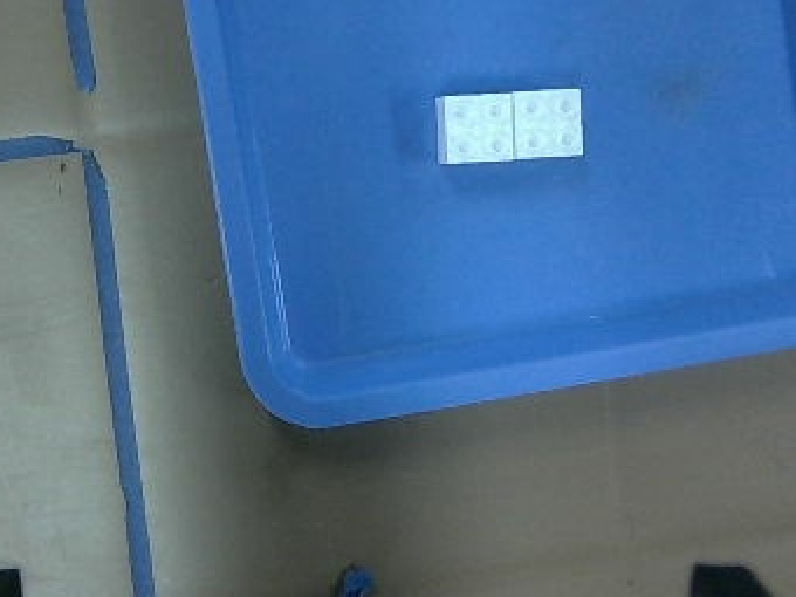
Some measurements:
To pick up the white block at column 476, row 127, how wide is it across?
~36 millimetres
distance camera the white block at column 476, row 127
~512 millimetres
